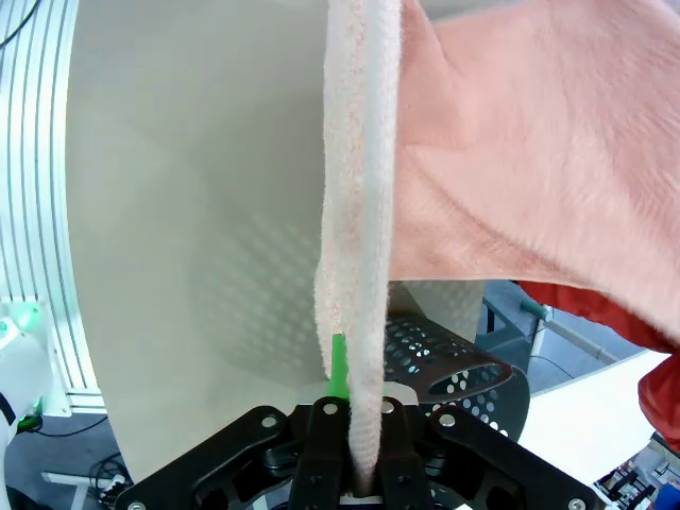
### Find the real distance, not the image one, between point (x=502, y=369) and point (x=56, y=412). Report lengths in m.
That's roughly 0.773 m.

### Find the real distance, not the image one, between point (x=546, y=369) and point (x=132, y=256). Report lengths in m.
That's roughly 2.269 m.

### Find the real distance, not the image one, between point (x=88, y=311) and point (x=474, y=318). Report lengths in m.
That's roughly 0.576 m.

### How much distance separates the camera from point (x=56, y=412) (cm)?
I'd estimate 56.2 cm.

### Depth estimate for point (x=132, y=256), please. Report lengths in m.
Close to 0.427 m.

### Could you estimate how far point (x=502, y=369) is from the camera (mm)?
About 386 mm.

